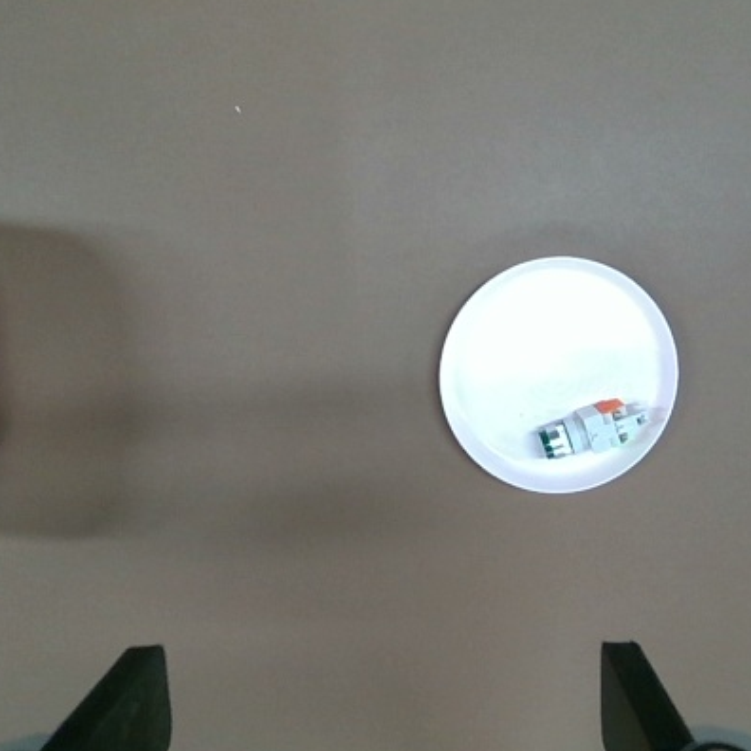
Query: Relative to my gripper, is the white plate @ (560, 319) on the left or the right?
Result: right
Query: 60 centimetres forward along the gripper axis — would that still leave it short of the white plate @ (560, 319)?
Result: No
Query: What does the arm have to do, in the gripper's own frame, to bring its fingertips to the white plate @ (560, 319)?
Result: Right 11.4 centimetres, up 6.5 centimetres and forward 42.1 centimetres
